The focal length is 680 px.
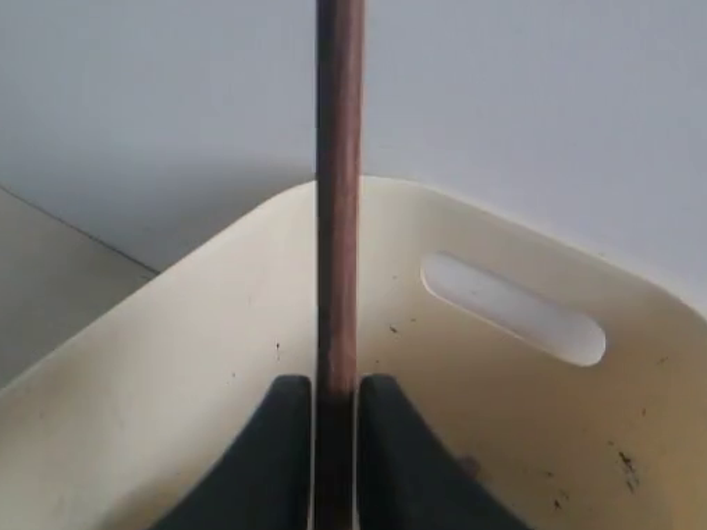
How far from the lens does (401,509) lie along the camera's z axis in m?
0.078

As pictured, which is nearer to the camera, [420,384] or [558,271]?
[558,271]

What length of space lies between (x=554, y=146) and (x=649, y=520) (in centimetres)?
13.0

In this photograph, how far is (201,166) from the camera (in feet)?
1.101

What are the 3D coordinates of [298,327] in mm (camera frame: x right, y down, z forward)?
(-25, 28, 307)

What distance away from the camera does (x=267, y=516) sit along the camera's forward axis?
0.075 m

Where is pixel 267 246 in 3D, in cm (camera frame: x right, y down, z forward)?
(-3.3, -0.7, 26.5)

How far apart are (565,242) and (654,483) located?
86 millimetres

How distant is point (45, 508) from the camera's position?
219 mm

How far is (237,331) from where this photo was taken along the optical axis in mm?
271

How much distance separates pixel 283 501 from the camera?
8.0cm

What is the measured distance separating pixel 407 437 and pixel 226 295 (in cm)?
17.1

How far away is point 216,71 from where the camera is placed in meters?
0.294

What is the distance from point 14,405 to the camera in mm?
189

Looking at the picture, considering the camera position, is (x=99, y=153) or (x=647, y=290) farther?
(x=99, y=153)

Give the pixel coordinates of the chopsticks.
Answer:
(337, 135)

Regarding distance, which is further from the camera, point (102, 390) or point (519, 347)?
point (519, 347)

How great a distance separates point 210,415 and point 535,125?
0.550 feet
